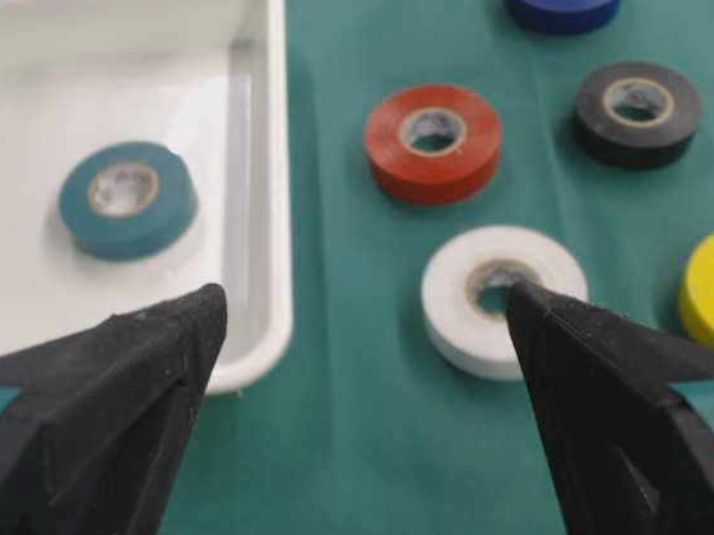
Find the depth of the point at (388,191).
Around 440 mm.
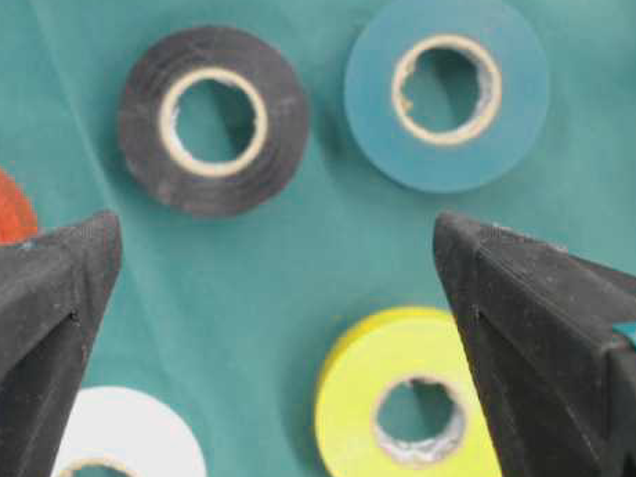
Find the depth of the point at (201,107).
Around 317 mm.
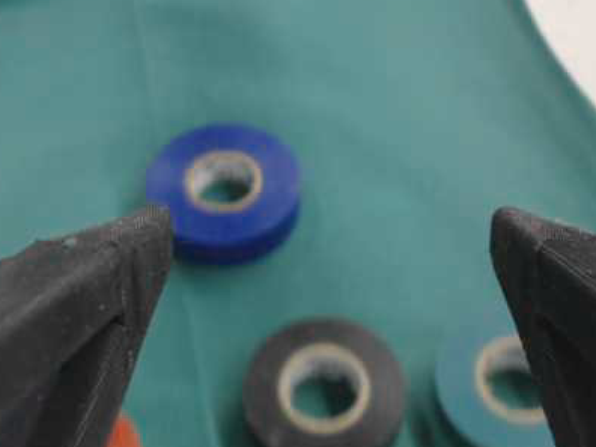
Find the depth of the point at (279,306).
Around 438 mm.
